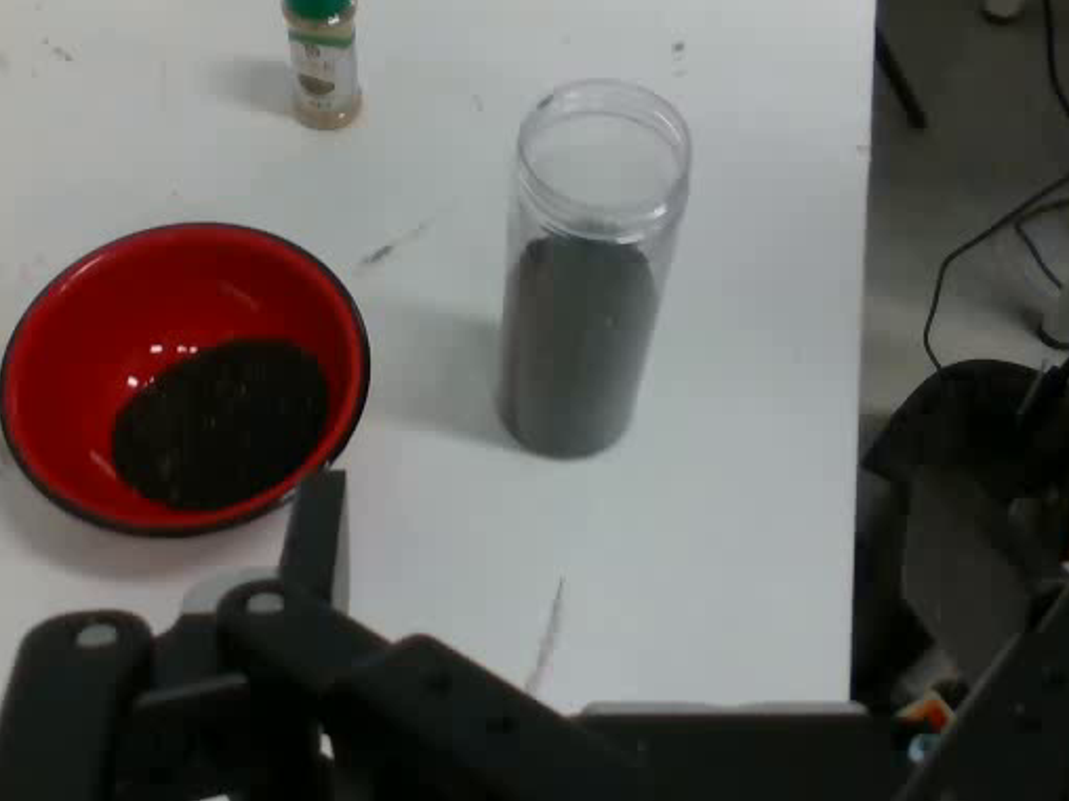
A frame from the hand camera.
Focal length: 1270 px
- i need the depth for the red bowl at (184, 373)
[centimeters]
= 59.4
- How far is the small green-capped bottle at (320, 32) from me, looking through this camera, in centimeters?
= 63.3
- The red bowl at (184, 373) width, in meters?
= 0.156
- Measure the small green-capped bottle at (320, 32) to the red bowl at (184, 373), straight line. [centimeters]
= 18.4
